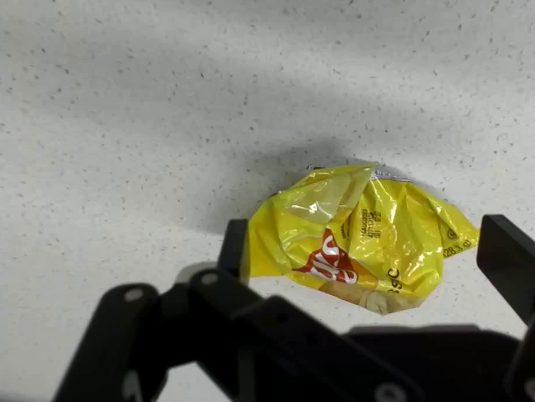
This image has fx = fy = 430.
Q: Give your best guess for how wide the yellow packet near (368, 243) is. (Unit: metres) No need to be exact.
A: Around 0.12 metres across.
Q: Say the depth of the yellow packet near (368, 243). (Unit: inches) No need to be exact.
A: 11 inches or so.
